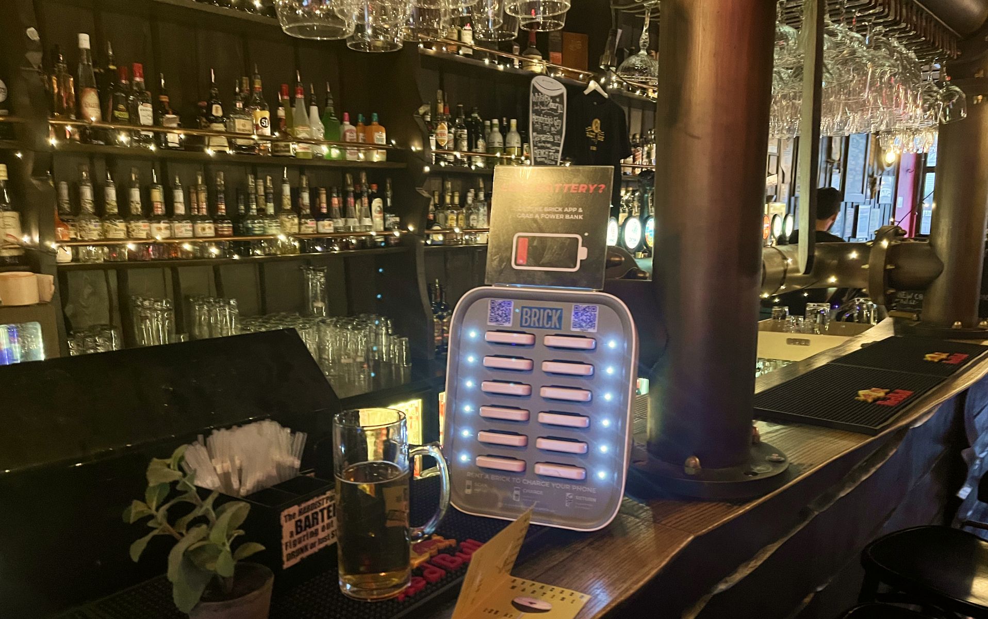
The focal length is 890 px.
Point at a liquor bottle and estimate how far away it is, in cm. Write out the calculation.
Position in the image: (88, 90)
Opposite edges: (82, 33), (94, 143)
Span in the image = √((94 - 82)² + (143 - 33)²) = 111 px
True span ≈ 30.7 cm
Distance from the camera = focal length × true span / span in the image = 890 × 30.7 / 111 = 246.2 cm
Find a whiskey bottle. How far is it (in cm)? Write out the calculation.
Position in the image: (141, 108)
Opposite edges: (136, 62), (144, 147)
Span in the image = √((144 - 136)² + (147 - 62)²) = 85 px
True span ≈ 24.3 cm
Distance from the camera = focal length × true span / span in the image = 890 × 24.3 / 85 = 254.4 cm
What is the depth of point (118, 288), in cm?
263.7
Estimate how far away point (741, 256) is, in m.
1.398
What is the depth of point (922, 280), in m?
2.627
